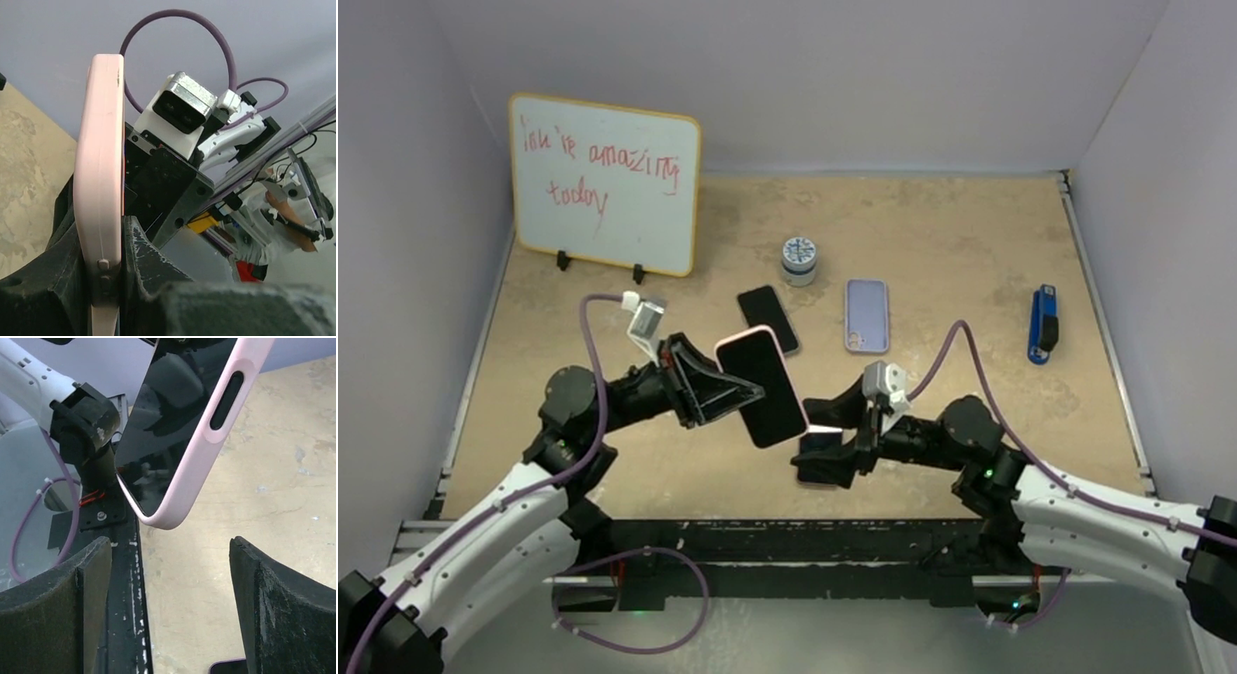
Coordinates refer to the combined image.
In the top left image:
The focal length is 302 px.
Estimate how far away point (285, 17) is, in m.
0.634
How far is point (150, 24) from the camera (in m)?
0.666
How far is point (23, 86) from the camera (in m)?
0.763
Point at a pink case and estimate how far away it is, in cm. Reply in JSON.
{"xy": [101, 161], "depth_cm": 7.9}
